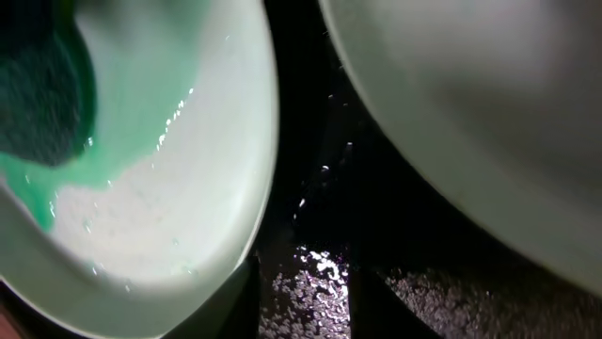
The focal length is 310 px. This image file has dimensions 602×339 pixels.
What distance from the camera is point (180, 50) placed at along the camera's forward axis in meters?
0.094

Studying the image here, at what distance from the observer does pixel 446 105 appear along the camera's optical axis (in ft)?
0.267

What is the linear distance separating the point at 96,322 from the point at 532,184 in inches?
6.57

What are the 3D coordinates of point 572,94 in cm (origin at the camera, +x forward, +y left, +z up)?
(7.4, -6.7, 1.8)

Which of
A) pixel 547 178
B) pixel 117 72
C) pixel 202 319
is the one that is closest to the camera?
pixel 202 319

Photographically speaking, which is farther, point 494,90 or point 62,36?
point 62,36

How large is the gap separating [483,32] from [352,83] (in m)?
0.035

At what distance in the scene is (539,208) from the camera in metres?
0.080

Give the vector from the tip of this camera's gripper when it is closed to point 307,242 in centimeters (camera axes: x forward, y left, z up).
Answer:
(0.8, -0.3, 1.0)

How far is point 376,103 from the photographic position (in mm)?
82

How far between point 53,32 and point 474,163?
0.143 meters

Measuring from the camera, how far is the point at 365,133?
0.296ft

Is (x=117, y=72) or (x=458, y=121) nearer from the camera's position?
(x=458, y=121)

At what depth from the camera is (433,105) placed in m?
0.082

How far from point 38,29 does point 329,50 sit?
10.2cm

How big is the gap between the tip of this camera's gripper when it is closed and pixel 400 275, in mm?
33

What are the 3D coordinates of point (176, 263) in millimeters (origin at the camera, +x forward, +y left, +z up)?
(113, 45, -35)

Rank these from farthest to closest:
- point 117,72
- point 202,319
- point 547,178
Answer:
1. point 117,72
2. point 547,178
3. point 202,319

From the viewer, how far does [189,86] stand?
95mm

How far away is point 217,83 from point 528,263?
0.104 m

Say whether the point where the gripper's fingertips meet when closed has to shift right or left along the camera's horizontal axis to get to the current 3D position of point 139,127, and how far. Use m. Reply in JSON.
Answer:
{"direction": "left", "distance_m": 0.054}

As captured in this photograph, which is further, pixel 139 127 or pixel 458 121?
pixel 139 127

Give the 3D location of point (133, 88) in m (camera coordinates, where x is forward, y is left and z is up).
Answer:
(0.103, 0.056, 0.027)

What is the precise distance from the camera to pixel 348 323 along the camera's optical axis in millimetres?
107

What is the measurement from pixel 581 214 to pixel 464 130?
3.6 centimetres

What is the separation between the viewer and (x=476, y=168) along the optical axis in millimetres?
82
